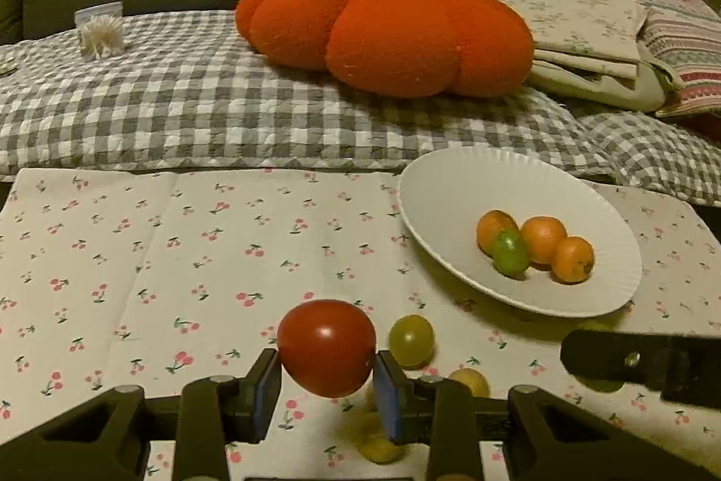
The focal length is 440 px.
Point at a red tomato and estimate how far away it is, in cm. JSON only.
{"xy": [325, 338], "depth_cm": 14.3}
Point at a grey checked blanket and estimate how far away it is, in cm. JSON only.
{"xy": [189, 98], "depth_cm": 39.9}
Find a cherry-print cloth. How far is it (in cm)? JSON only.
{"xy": [101, 279], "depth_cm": 29.6}
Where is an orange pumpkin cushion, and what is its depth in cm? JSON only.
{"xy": [390, 40], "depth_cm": 36.1}
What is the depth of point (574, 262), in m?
0.281
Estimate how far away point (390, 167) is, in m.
0.403
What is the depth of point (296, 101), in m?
0.409
